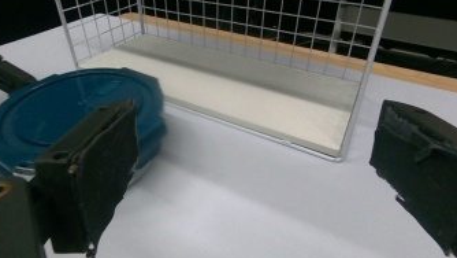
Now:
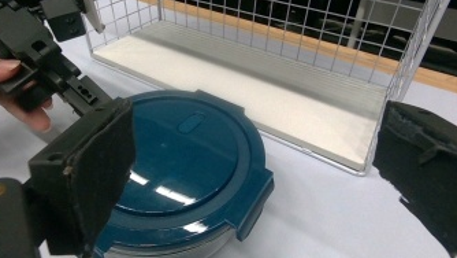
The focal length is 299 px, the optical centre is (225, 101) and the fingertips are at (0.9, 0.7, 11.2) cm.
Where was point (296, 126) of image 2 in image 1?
[275, 121]
